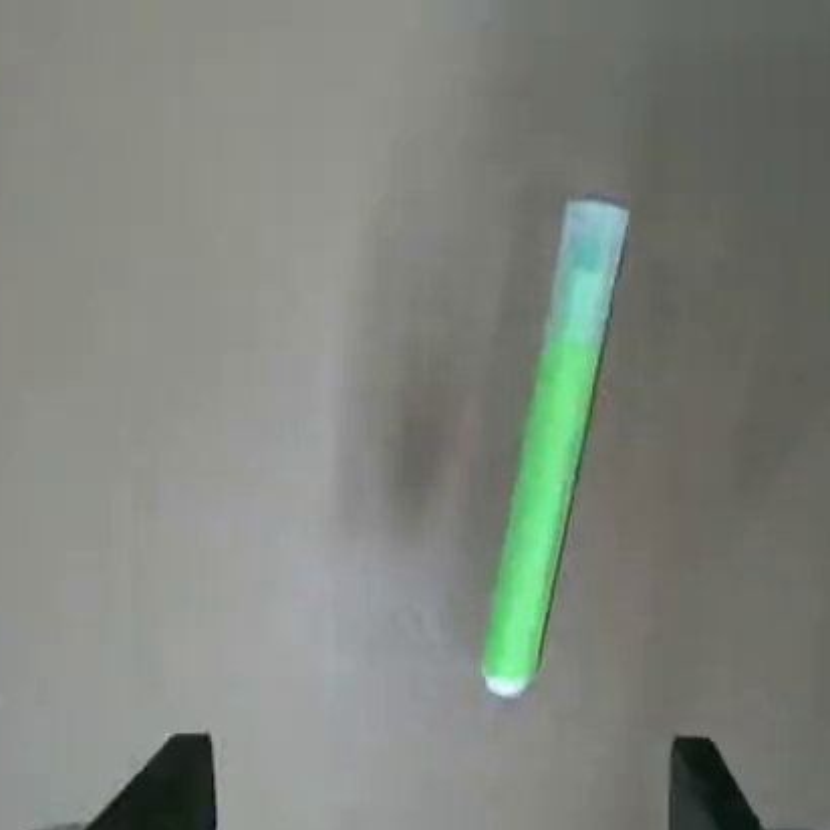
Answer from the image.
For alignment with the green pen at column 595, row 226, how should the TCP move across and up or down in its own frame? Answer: right by 0.033 metres, up by 0.111 metres
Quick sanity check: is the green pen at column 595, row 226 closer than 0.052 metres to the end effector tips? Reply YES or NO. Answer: NO
